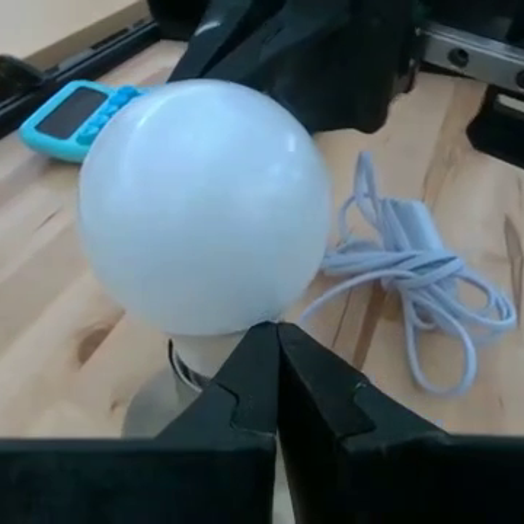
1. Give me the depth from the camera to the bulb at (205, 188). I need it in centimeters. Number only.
10.2
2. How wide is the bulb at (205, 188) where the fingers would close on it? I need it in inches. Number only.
2.4
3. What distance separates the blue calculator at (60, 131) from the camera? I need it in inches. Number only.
15.0
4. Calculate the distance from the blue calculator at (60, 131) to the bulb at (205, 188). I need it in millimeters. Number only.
324
